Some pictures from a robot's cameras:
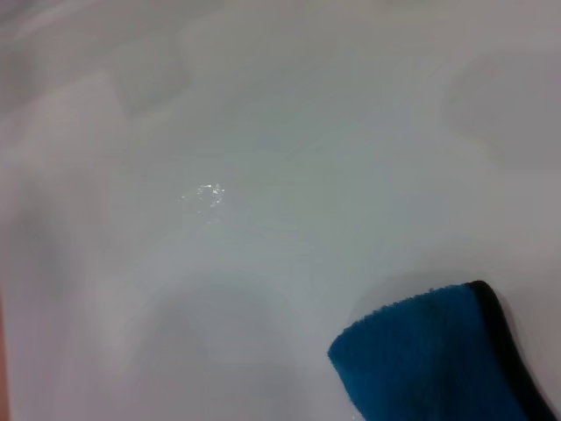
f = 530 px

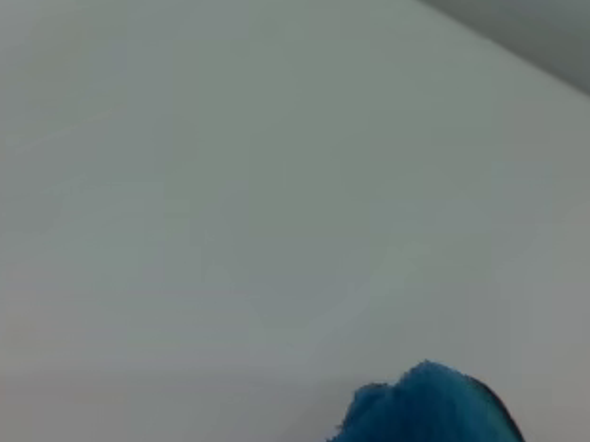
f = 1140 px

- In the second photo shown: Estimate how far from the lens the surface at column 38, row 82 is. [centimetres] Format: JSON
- {"value_cm": 33.2}
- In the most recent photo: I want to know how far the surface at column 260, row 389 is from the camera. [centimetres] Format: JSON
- {"value_cm": 27.0}
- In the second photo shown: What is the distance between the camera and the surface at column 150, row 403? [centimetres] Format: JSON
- {"value_cm": 26.4}
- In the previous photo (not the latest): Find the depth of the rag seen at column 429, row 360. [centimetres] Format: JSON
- {"value_cm": 21.4}
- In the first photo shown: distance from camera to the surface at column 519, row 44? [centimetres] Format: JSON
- {"value_cm": 27.5}
